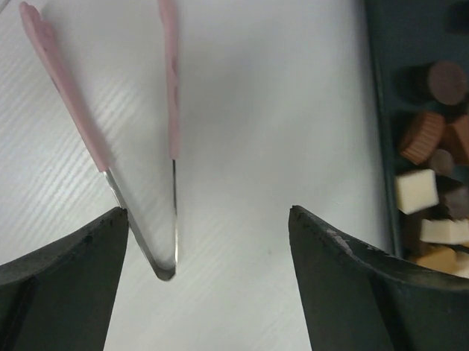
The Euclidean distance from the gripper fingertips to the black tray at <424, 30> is 20.5 centimetres.
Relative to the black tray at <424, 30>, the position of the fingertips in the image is lower.
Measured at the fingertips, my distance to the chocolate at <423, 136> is 16.3 centimetres.
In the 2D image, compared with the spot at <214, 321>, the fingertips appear higher.
